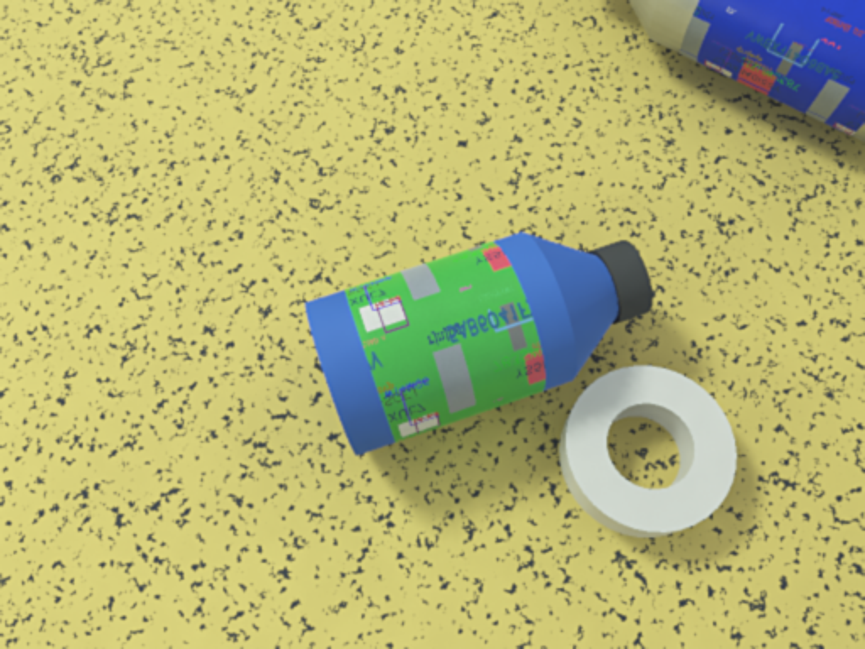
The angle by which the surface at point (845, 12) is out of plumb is 55°.
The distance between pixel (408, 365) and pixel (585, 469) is 0.078 metres.
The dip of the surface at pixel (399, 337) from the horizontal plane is 8°.
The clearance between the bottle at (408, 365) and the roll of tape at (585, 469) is 0.006 metres.
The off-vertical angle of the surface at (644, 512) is 90°.
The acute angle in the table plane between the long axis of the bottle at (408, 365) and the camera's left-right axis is 19°.
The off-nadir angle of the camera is 22°.
